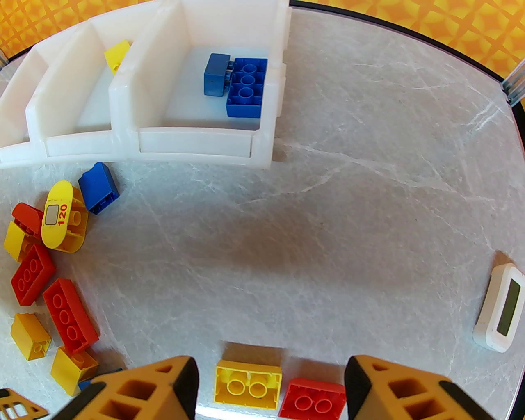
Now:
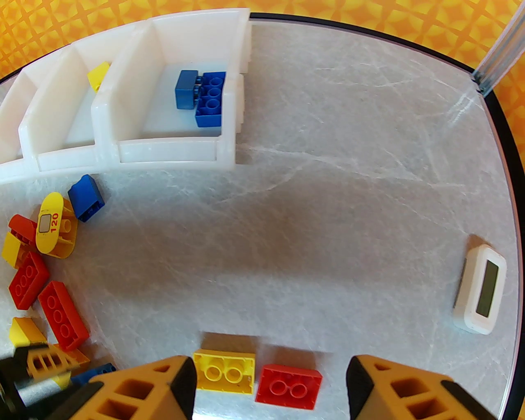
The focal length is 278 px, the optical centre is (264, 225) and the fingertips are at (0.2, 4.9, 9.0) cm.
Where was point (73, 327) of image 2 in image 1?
[81, 329]
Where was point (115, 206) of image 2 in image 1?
[131, 199]
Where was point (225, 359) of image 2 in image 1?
[250, 373]
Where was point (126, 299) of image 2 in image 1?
[141, 302]
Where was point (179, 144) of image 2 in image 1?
[210, 135]
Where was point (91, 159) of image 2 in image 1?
[106, 146]
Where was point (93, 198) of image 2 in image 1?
[107, 189]
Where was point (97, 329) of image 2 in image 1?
[108, 333]
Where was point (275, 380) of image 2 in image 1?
[301, 395]
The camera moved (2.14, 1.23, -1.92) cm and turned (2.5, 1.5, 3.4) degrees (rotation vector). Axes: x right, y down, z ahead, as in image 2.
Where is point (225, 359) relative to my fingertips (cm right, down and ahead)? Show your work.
In image 1: (250, 373)
Lens distortion: too large to triangulate
Estimated depth: about 18.9 cm
Right of the camera: about -3.0 cm
Down from the camera: about 10.1 cm
From the fingertips = (right, down, depth) - fingertips = (-3.0, 10.1, 18.9) - (0.2, 4.9, 9.0) = (-3.2, 5.2, 9.9) cm
Is that point where the fingertips would close? no
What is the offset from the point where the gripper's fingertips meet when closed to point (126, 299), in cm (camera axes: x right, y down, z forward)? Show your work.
In image 1: (141, 302)
Lens distortion: small
Corrected for the turn = (141, 302) rotated by (-2.5, -1.5, -3.4) degrees = (136, 324)
Parallax in y = 324 - 299 = 25 px
Pixels from centre = 324 - 225 = 99 px
Depth = (focal length * move down - pixels from centre * move ahead) / parallax = (278 * 1.23 - 99 * (-1.92)) / 25 = (341.94 - (-190.08)) / 25 = 532.02 / 25 = 21.3 cm
Right of the camera: about -12.1 cm
Down from the camera: about 6.5 cm
From the fingertips = (right, down, depth) - fingertips = (-12.1, 6.5, 21.3) - (0.2, 4.9, 9.0) = (-12.3, 1.6, 12.3) cm
Is that point where the fingertips would close? no
